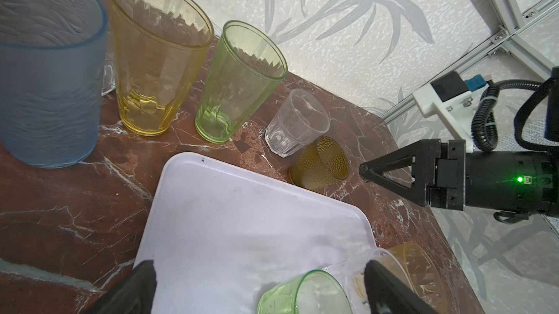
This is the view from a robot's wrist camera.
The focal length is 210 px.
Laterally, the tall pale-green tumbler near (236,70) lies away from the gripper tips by 2.5cm to the left.
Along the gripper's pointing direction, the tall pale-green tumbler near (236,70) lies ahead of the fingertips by 16.4cm.
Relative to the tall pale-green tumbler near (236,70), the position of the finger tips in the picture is lower.
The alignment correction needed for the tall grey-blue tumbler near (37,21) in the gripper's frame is 17.0cm to the left and 10.1cm up.
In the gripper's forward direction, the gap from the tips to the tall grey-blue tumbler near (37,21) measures 12.1cm.
